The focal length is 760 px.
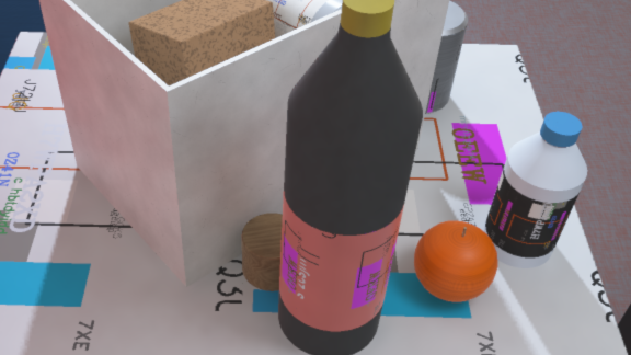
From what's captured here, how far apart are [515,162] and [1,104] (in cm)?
55.8

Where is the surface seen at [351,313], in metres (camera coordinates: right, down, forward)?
(0.027, 0.106, 0.586)

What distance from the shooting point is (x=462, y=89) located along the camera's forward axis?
903 mm

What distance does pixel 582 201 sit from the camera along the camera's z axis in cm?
184.1

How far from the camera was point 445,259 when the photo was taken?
0.64 meters

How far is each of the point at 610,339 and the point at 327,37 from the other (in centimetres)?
35.3

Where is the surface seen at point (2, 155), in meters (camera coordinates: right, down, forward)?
(-0.329, -0.024, 0.777)

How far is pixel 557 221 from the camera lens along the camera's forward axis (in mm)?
671

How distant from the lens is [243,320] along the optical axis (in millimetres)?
648

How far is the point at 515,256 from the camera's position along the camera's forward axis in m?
0.70

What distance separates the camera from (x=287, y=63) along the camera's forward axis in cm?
58.9

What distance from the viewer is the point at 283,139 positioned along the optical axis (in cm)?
64.3

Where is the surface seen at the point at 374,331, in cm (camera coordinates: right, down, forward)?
(4.9, 12.9, 63.4)

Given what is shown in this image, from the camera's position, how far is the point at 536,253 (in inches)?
27.47
